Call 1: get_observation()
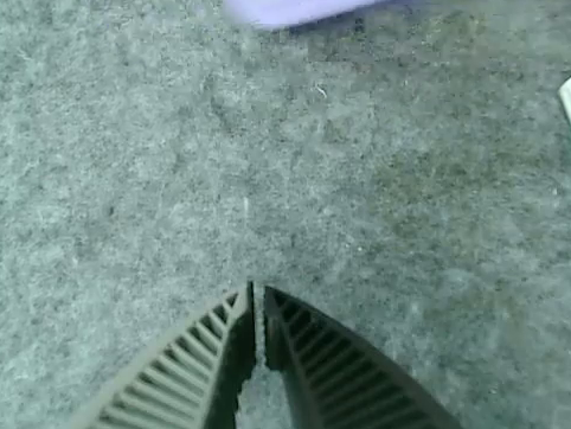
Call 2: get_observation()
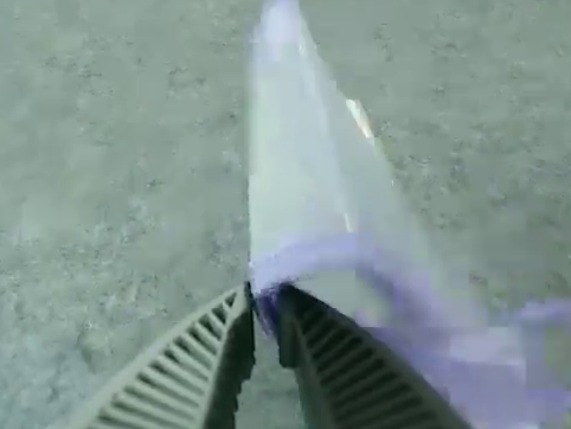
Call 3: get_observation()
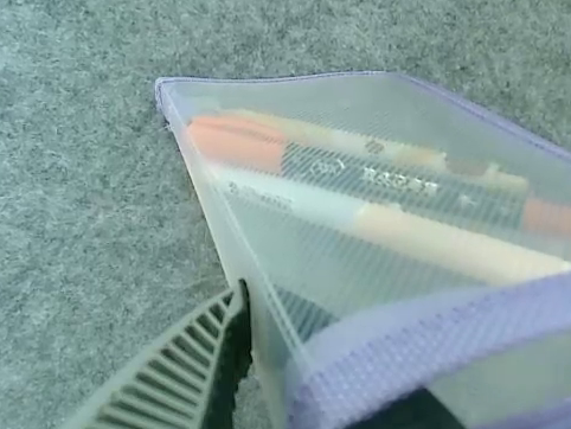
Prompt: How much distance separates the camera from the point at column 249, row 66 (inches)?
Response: Around 10.6 inches.

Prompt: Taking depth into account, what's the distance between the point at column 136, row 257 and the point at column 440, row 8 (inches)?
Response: Around 8.2 inches.

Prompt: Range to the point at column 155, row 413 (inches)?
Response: Around 3.5 inches.

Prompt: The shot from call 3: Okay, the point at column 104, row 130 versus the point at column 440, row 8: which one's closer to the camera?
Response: The point at column 104, row 130.

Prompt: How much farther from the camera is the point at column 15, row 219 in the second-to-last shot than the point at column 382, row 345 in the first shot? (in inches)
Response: 5.1 inches.

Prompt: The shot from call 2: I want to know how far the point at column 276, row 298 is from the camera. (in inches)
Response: Around 4.7 inches.

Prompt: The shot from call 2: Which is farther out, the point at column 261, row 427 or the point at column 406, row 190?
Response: The point at column 406, row 190.

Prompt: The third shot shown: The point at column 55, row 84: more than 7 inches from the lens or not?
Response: Yep.

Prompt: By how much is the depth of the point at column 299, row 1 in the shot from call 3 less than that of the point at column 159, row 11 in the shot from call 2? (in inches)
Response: 3.5 inches.

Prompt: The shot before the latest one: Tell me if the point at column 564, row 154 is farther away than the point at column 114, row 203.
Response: Yep.

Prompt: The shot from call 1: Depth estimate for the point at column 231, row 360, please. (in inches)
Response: Around 4.0 inches.

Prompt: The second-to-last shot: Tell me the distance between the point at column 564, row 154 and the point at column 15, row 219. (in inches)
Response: Around 13.6 inches.

